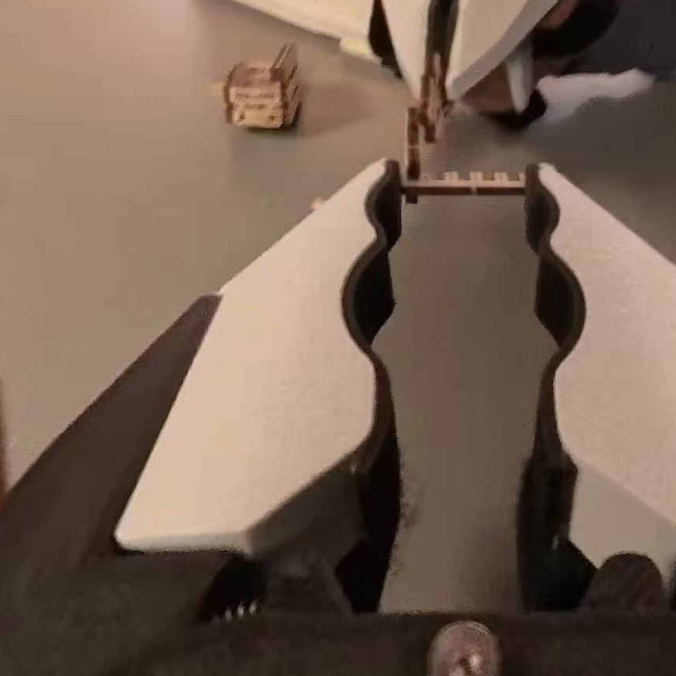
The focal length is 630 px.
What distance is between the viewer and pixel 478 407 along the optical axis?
0.196m

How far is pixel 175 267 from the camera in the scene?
0.772ft

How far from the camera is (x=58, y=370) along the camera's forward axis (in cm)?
21.3

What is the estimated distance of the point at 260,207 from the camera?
0.825 ft

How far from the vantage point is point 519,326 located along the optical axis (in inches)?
8.38

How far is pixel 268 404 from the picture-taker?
0.083 m

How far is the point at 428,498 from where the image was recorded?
182 millimetres

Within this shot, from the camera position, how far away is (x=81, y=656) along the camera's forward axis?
0.213 ft
